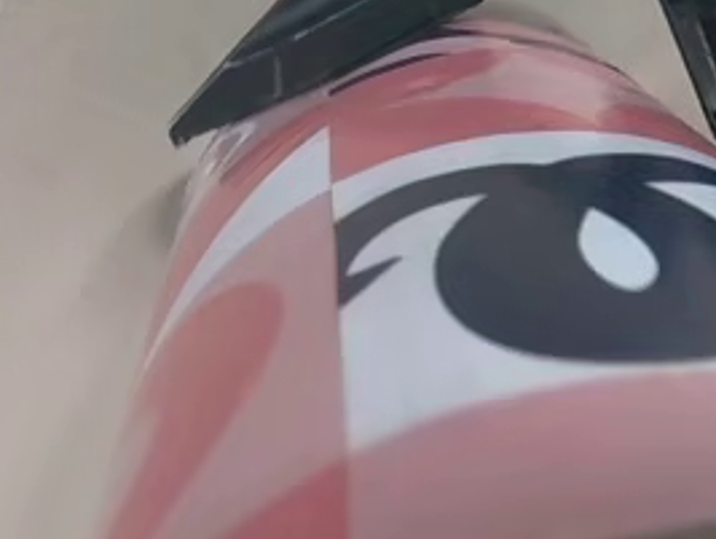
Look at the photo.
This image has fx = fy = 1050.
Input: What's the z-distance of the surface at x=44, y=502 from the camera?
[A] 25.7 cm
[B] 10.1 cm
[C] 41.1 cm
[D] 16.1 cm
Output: D
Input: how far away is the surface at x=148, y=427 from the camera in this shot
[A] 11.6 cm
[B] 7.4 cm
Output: B
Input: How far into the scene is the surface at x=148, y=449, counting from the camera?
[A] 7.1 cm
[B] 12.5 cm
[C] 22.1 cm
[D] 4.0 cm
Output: A
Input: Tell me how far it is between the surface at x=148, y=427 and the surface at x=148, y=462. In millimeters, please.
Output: 5 mm
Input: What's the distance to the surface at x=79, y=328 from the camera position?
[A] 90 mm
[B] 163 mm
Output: B
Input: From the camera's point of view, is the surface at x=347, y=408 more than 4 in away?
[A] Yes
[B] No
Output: B
